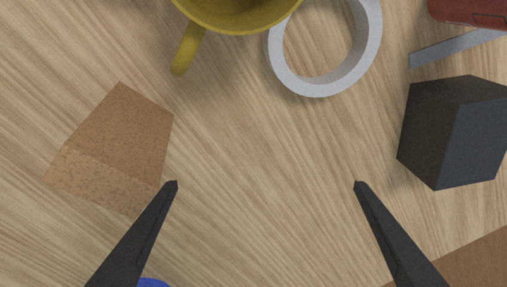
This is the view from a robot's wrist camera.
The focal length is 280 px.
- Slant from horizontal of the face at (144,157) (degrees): 90
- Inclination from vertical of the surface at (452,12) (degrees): 0
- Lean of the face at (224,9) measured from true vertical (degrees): 90
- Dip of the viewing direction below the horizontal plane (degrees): 60
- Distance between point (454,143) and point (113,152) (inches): 11
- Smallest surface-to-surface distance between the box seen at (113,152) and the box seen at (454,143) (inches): 10
